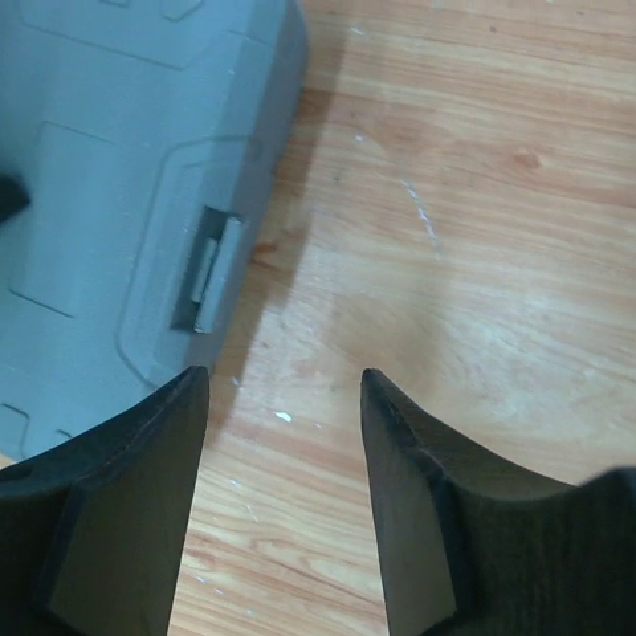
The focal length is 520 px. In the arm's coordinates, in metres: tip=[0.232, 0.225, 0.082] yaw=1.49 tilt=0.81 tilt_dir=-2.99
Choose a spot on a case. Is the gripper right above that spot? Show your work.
Case: at (85, 199)
Where the gripper would land: (327, 348)
Gap right in the picture ~ -0.078 m
Gap up in the picture ~ 0.057 m
Picture right, in the arm's axes = (cos(yaw), sin(yaw)) = (cos(1.49), sin(1.49)) = (0.081, 0.997)
Picture up, in the arm's axes = (-sin(yaw), cos(yaw)) = (-0.997, 0.081)
Move = gap right * picture right + gap up * picture up = -0.078 * (0.081, 0.997) + 0.057 * (-0.997, 0.081) = (-0.063, -0.073) m
New position = tip + move = (0.232, 0.225) + (-0.063, -0.073) = (0.169, 0.152) m
Length of the move = sqrt((-0.063)**2 + (-0.073)**2) = 0.096 m
Lined up (within 0.02 m)? 0.096 >= 0.02, so no
